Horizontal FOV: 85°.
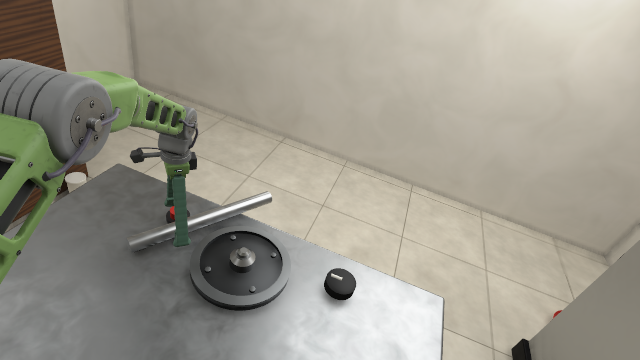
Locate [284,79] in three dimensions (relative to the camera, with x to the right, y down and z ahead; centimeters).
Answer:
(-29.3, -82.9, 291.5)

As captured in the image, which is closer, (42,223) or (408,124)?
(42,223)

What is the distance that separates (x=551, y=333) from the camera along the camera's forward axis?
5.618ft

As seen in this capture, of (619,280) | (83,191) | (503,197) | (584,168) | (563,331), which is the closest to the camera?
(83,191)

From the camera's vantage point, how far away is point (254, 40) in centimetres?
282.3

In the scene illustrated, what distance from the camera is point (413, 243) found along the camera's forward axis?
2.46 meters

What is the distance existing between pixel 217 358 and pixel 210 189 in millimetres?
1746

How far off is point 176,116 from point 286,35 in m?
2.21

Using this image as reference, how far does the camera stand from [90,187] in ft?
3.70

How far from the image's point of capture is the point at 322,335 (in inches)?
35.59

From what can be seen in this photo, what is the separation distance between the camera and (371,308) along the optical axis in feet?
3.29

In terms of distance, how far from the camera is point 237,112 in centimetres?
323.0

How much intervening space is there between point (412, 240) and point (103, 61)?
2.91 metres

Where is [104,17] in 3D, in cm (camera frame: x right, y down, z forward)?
(-173.8, -131.0, 284.8)

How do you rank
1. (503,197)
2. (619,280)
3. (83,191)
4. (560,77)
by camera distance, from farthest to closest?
(503,197)
(560,77)
(619,280)
(83,191)

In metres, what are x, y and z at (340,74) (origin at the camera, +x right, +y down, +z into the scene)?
(0.159, -0.820, 2.744)

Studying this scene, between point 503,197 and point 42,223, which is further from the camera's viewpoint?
point 503,197

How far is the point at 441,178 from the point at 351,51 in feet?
4.12

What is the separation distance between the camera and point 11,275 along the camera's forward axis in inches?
33.46

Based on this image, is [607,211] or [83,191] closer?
[83,191]

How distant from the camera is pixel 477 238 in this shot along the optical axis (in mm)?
2657

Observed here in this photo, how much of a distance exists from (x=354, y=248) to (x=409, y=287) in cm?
120.6

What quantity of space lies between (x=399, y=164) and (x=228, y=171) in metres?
1.40
